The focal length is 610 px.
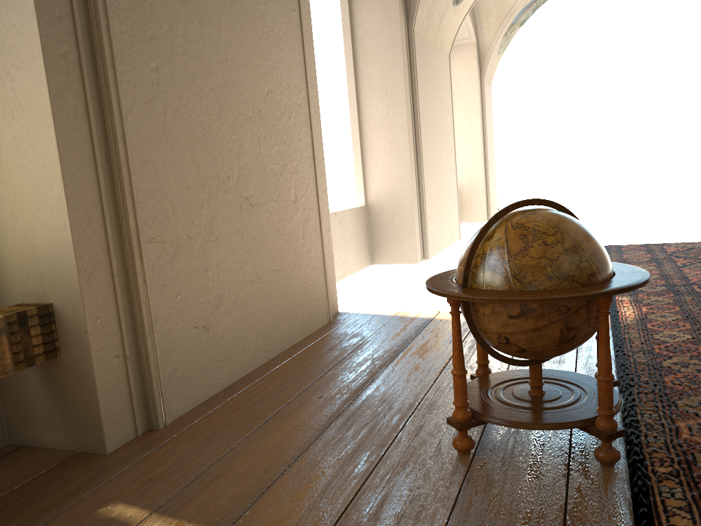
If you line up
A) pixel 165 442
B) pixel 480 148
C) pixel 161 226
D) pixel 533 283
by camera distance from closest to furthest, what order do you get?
pixel 533 283 < pixel 165 442 < pixel 161 226 < pixel 480 148

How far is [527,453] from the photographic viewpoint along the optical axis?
350 cm

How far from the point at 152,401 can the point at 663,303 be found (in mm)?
5347

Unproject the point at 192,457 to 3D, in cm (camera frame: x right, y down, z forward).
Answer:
(-100, 116, 386)

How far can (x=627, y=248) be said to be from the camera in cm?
1055

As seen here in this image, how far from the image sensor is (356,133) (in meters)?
11.1

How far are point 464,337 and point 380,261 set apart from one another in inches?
219

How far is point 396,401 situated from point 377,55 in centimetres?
795

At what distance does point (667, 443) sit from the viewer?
135 inches

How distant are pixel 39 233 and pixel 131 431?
148cm

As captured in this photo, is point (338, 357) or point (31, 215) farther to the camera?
point (338, 357)

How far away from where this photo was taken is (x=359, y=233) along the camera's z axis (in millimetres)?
11004

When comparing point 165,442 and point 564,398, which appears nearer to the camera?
point 564,398

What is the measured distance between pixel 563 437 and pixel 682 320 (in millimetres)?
2965

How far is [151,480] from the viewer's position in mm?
3591

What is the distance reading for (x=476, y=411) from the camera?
357 centimetres

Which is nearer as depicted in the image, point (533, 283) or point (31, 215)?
point (533, 283)

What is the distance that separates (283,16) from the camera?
6.29m

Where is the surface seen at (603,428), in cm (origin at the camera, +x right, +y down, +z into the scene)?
(135, 82, 323)

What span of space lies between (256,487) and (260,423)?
0.93 metres

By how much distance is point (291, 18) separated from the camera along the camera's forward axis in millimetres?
6463

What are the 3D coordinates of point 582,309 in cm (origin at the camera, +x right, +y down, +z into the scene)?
(125, 19, 326)

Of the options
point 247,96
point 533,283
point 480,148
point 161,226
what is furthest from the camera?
point 480,148
